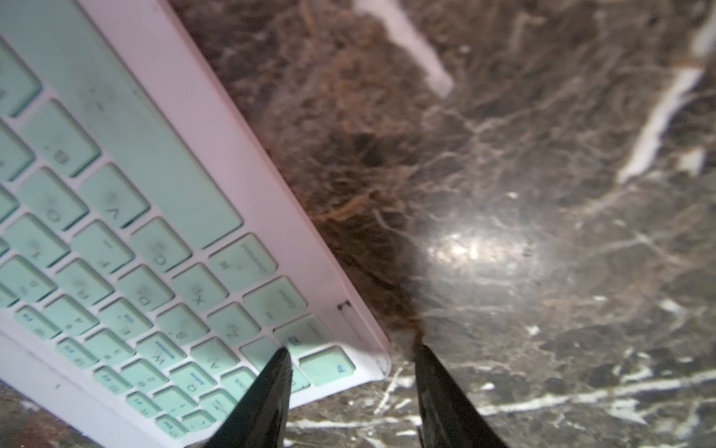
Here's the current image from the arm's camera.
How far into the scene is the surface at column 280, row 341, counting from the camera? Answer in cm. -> Close to 9.4 cm.
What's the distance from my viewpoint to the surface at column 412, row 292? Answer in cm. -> 8.7 cm or so.
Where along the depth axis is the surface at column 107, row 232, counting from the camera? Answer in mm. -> Looks like 78 mm.
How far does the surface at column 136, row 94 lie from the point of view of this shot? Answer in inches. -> I'd estimate 2.5 in.
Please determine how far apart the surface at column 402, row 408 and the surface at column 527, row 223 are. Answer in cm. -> Just about 9.3 cm.
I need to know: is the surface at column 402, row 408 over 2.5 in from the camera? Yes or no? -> Yes
